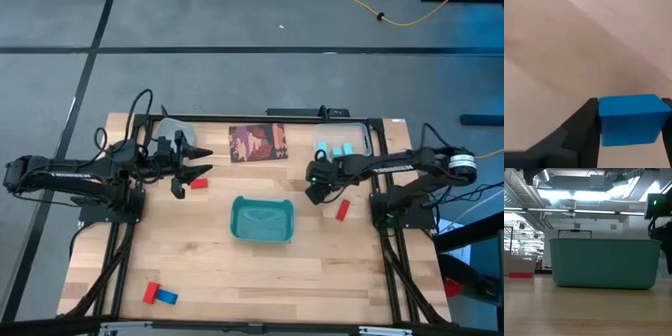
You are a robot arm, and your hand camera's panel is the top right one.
Ignore everything else; how wide is the blue block near x=631, y=118? Use m.

That'd be about 0.028 m.

